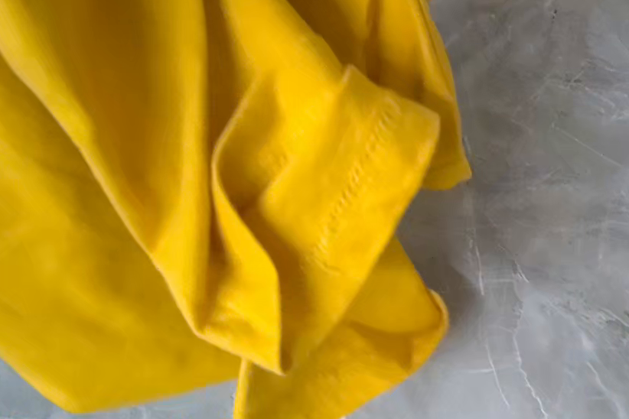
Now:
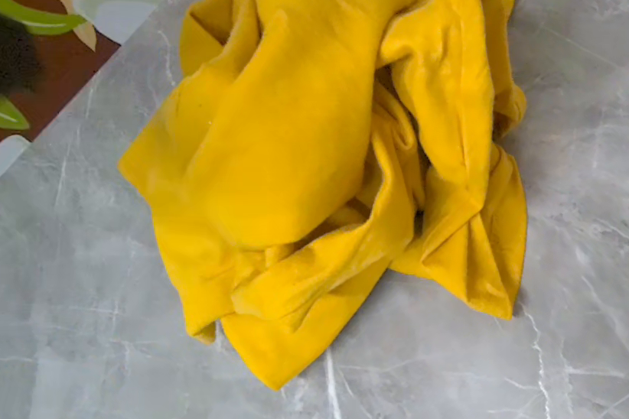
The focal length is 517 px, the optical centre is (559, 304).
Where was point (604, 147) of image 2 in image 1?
[609, 241]
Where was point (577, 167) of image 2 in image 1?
[583, 258]
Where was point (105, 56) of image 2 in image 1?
hidden
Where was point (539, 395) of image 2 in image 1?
out of view
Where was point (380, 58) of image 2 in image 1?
moved
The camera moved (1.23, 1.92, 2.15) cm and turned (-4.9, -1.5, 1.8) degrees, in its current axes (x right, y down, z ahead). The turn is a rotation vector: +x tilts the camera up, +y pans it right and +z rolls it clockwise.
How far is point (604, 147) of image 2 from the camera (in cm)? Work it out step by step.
In image 1: (609, 241)
Lens distortion: small, but non-square pixels can throw off triangulation
Depth by eye: about 29.9 cm
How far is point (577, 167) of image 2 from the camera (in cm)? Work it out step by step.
In image 1: (583, 258)
Lens distortion: small, but non-square pixels can throw off triangulation
Depth by eye: about 29.8 cm
